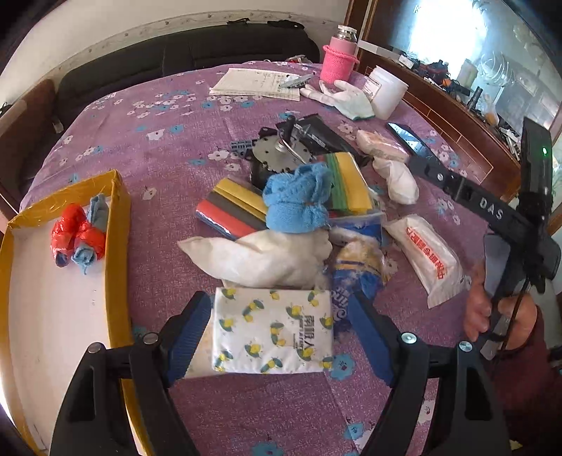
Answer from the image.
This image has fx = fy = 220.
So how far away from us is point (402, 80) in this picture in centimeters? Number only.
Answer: 78.3
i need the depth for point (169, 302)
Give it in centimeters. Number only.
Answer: 15.7
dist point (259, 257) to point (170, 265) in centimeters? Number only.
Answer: 8.5
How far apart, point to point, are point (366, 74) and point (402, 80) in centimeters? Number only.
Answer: 34.8
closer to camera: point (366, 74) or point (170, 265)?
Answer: point (170, 265)
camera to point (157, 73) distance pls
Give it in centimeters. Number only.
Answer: 88.4
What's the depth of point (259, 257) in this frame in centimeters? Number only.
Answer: 15.9
